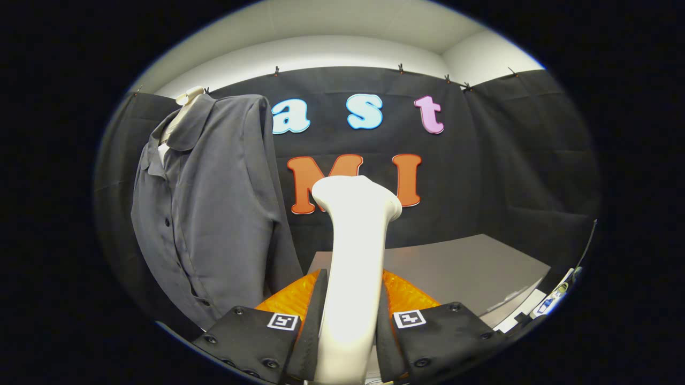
Give a pixel on the garment steamer, and its distance along the optical axis in cm. Return JSON.
Answer: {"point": [354, 251], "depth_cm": 11}
Depth reading at the surface at (x=300, y=79), in cm? Round it. Return JSON.
Answer: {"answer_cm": 86}
Where in the image can you see a grey shirt? Return JSON.
Answer: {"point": [208, 214]}
Determine the additional camera distance of the surface at (x=303, y=133) over the surface at (x=249, y=246). Report lengths in cm. Round it. Return JSON.
Answer: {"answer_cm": 68}
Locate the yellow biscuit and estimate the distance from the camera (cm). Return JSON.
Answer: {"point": null, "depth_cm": null}
